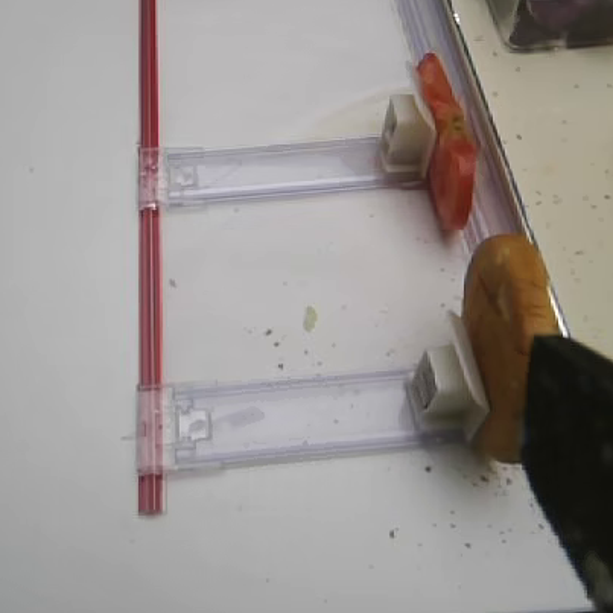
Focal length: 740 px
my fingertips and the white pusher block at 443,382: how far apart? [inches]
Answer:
It measures 7.6 inches.
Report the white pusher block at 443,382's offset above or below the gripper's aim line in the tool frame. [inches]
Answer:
Move 3.8 inches down.
